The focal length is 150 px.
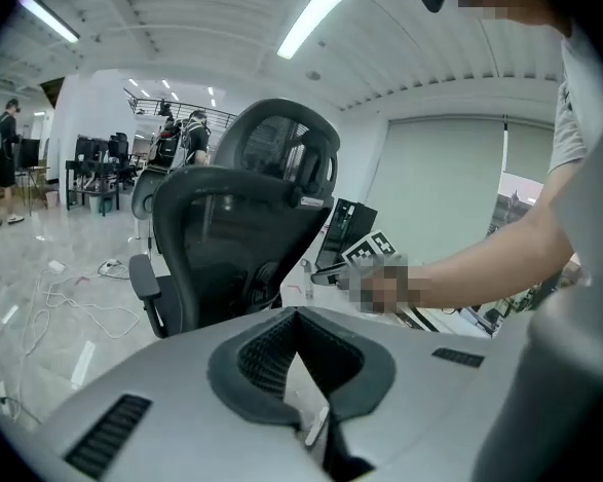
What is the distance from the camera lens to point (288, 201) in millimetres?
301

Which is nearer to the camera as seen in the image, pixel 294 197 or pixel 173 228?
pixel 173 228

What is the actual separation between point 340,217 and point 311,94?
254.4cm

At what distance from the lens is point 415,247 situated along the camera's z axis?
5.812 ft

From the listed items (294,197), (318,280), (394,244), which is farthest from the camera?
(394,244)

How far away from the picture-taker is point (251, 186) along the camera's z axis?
226mm

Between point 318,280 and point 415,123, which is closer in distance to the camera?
point 318,280

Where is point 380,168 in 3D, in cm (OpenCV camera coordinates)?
(130.0, -117.6, 223.7)

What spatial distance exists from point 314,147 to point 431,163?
2250mm

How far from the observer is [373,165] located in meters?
2.275

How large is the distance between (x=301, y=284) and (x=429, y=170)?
2206 mm

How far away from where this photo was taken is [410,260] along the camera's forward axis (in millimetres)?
1819

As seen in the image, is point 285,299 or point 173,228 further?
point 285,299

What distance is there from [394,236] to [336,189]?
4.733 ft

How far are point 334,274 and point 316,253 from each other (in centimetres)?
200.8

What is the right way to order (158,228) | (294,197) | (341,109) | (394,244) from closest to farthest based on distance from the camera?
(158,228)
(294,197)
(394,244)
(341,109)

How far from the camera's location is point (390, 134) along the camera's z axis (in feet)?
6.665

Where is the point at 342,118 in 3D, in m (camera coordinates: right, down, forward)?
(0.899, -2.580, 2.707)

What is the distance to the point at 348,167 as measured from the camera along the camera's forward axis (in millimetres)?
2632

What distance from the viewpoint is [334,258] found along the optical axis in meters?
1.997

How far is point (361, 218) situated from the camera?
1.824 m

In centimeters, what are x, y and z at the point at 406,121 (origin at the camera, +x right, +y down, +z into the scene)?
(165.1, -182.1, 177.5)

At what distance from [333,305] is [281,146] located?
1643 mm
